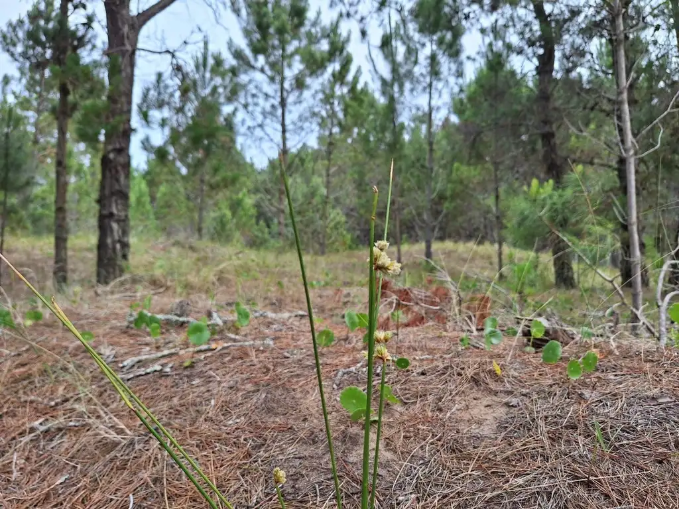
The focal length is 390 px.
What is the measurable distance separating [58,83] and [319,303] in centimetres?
345

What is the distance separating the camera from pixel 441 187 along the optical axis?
26.6 ft

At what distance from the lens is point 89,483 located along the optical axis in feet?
3.42

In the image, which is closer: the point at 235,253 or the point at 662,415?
the point at 662,415

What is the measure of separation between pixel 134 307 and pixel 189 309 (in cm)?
36

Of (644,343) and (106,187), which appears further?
(106,187)

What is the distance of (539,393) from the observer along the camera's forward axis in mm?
1154

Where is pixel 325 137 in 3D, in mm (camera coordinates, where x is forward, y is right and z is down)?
(9891, -364, -2985)

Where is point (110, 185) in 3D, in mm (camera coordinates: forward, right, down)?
(3992, -2359, -713)

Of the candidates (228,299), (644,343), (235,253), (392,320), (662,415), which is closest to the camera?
(662,415)

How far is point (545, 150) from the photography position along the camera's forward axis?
18.9 feet

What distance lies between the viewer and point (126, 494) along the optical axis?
985 mm

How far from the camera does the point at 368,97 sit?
8.34 meters

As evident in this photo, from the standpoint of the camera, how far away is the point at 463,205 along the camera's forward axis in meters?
11.5

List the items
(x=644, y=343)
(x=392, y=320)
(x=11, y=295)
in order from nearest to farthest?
(x=644, y=343)
(x=392, y=320)
(x=11, y=295)

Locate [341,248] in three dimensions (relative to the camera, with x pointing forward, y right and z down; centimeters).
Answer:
(1139, 5, -19)

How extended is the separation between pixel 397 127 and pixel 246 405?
6.84 meters

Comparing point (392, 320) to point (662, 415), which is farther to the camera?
point (392, 320)

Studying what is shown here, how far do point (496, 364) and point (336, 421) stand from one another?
576mm

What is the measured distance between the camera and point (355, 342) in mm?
1763

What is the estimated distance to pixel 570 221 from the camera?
3600 millimetres

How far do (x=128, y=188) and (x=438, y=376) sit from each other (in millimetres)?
3967

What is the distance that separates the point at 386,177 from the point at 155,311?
7464 millimetres
